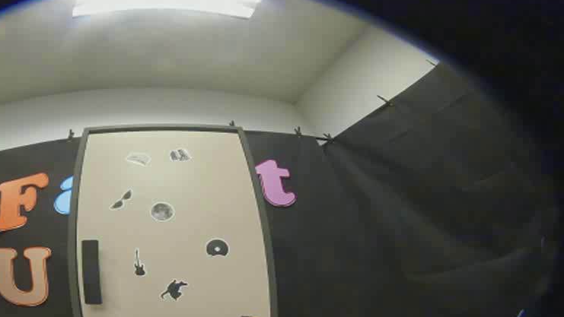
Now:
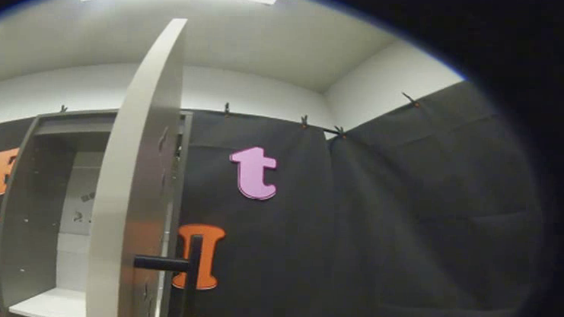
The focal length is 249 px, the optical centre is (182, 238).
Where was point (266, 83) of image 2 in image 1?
[246, 100]
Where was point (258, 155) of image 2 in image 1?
[273, 166]
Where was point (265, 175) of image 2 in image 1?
[283, 184]
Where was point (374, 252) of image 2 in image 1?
[386, 235]
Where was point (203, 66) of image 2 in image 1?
[186, 87]
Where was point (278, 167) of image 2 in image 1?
[291, 176]
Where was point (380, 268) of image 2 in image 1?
[395, 247]
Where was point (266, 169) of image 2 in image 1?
[282, 179]
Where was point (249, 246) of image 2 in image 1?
[286, 249]
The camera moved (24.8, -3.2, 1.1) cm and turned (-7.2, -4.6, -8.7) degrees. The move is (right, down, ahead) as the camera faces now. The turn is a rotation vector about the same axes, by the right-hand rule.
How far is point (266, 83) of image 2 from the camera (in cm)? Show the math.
Same point in image 1: (246, 100)
Lens distortion: too large to triangulate
Depth ≈ 173.0 cm
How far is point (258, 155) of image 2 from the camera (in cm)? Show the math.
Same point in image 1: (273, 166)
Lens distortion: too large to triangulate
Depth ≈ 94.1 cm
